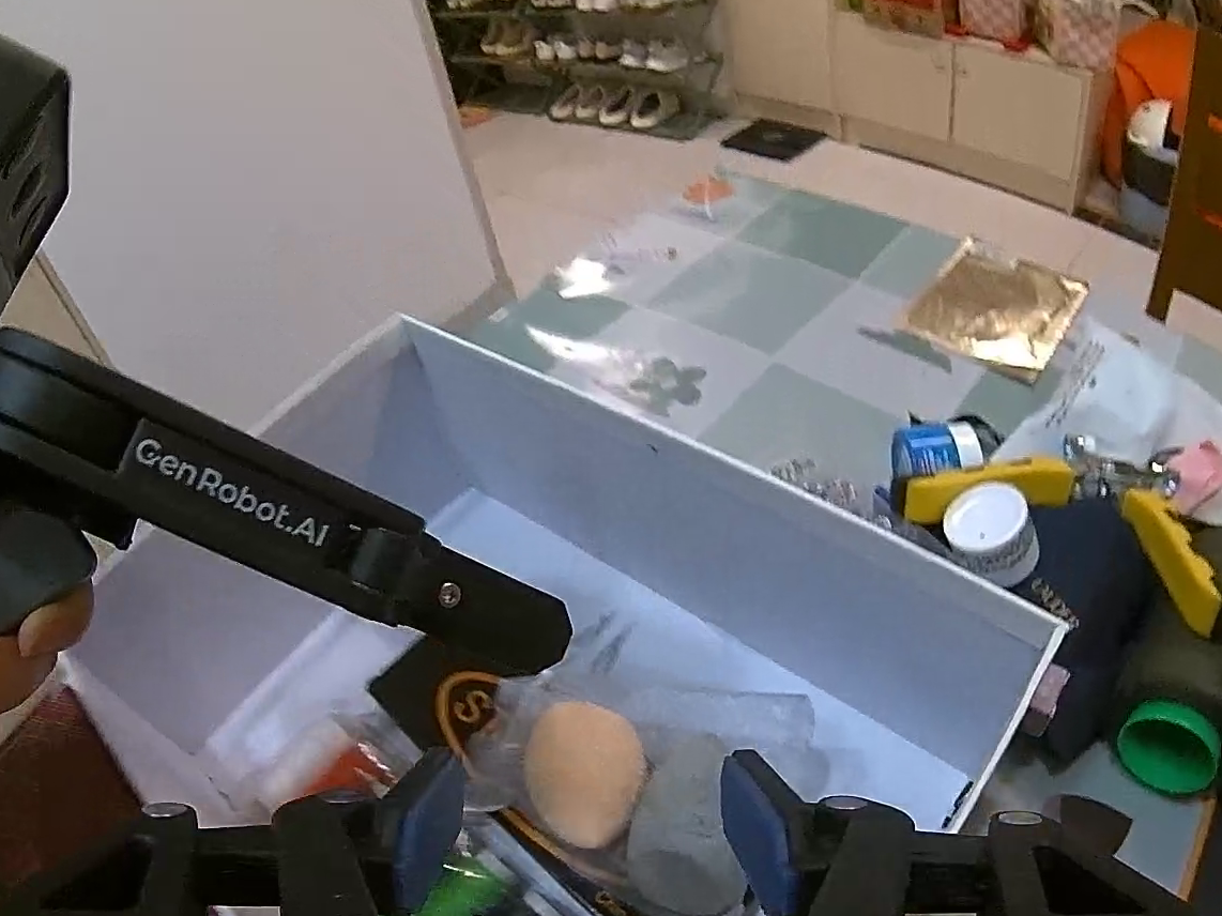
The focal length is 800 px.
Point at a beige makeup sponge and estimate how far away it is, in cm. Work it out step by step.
Location: (589, 774)
Edge pixels: (556, 838), (605, 708)
Span in the image = √((605 - 556)² + (838 - 708)²) = 139 px
Physical span ≈ 4.6 cm
Distance from the camera = focal length × physical span / span in the image = 800 × 4.6 / 139 = 26.5 cm
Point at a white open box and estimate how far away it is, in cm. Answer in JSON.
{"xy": [712, 479], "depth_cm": 25.5}
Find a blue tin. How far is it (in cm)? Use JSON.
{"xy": [936, 447], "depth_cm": 32.1}
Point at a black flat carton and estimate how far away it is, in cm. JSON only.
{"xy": [444, 693], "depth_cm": 31.5}
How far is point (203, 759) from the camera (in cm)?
33.3
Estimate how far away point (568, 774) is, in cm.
25.1
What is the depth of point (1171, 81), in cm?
143.5
